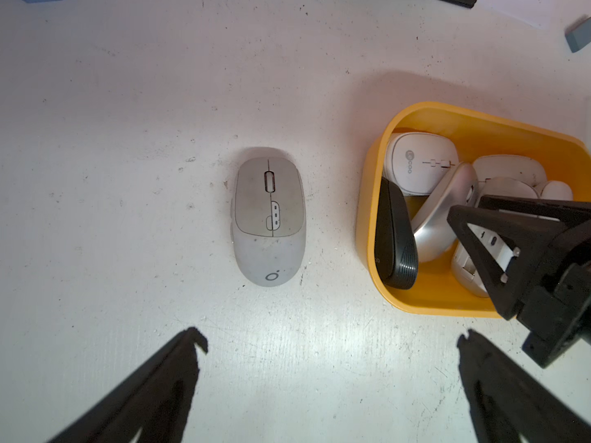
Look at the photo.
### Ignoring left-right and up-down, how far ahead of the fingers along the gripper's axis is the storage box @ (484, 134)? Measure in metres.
0.192 m

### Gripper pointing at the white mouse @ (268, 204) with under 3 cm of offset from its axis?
no

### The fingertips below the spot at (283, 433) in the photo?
no

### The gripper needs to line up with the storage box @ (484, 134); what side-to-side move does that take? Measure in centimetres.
right by 14.7 cm

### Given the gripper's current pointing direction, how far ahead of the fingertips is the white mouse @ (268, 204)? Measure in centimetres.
13.7 cm

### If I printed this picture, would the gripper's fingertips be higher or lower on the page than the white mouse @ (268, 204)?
lower

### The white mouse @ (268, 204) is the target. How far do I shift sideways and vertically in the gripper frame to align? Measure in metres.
left by 0.050 m, down by 0.023 m

